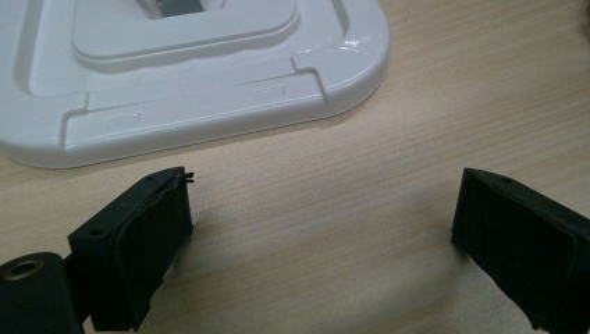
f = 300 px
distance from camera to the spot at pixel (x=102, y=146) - 11.0 centimetres
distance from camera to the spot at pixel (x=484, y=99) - 12.7 centimetres
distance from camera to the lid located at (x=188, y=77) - 12.4 centimetres
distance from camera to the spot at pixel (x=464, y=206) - 8.3 centimetres
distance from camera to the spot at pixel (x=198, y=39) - 12.8 centimetres
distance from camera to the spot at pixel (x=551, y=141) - 11.7 centimetres
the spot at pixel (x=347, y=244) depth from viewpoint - 10.0 centimetres
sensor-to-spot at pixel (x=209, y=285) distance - 9.5 centimetres
